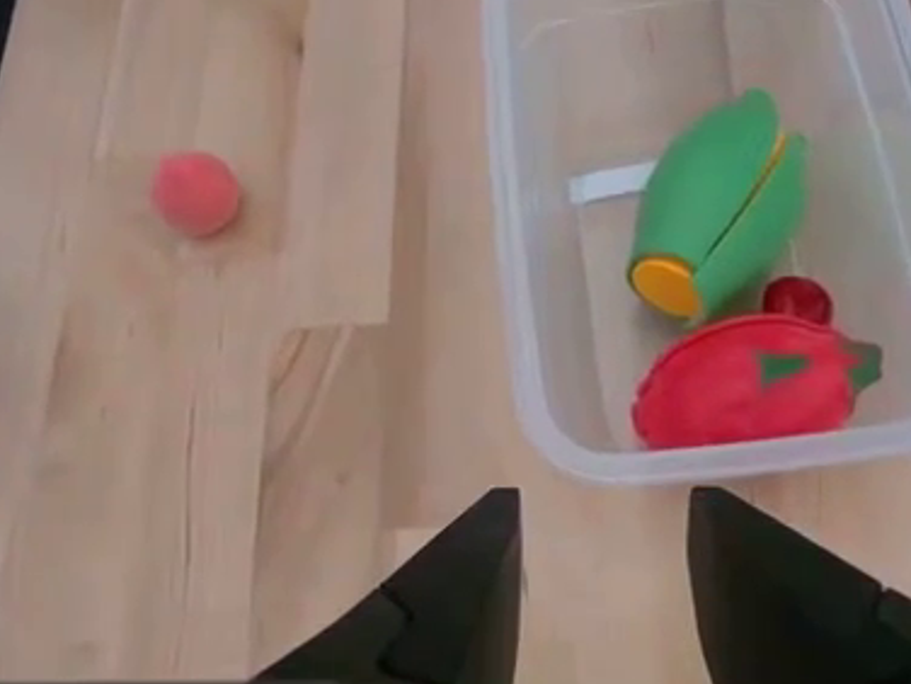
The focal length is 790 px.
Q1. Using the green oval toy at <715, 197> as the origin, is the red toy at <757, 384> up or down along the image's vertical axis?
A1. down

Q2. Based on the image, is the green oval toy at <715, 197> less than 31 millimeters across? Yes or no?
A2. no

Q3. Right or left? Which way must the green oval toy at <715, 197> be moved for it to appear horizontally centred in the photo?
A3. left

